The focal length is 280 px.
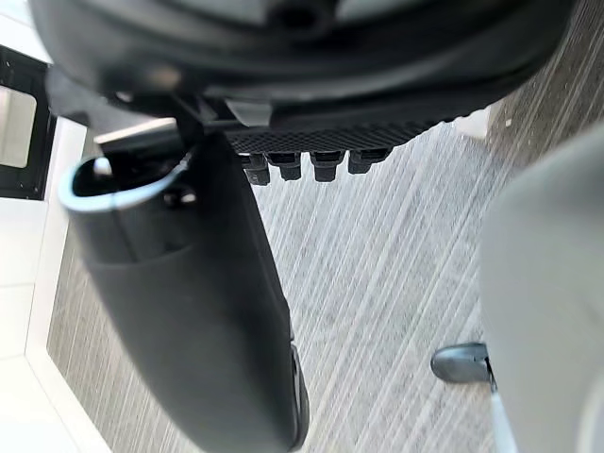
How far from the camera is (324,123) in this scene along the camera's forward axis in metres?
0.060

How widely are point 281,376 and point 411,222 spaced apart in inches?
24.08

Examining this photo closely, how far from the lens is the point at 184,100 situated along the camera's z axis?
0.052 meters

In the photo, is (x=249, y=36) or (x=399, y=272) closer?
(x=249, y=36)

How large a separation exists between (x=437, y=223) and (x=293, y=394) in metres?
0.604

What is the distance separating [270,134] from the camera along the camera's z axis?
73 mm

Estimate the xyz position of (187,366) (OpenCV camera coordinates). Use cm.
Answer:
(-2.4, 2.8, 5.8)

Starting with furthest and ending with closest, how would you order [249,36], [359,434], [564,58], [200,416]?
[359,434] → [564,58] → [200,416] → [249,36]

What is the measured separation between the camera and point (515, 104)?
0.536 metres

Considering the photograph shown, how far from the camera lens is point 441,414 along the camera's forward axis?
0.591 metres

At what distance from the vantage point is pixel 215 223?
0.174ft

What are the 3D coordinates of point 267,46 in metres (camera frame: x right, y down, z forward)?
(-0.006, -0.028, 0.043)

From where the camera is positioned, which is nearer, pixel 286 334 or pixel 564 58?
pixel 286 334

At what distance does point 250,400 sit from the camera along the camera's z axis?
0.210ft

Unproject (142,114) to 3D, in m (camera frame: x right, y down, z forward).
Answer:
(-0.029, -0.021, 0.051)

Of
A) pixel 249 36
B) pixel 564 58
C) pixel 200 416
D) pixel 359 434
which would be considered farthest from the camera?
pixel 359 434

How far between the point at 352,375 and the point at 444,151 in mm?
554

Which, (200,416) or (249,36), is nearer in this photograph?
(249,36)

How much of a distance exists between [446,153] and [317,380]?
0.625 metres

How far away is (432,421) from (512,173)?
0.531 metres

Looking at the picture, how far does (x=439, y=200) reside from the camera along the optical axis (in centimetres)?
60.3

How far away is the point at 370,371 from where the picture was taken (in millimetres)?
667

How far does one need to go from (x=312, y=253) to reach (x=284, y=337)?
0.677m
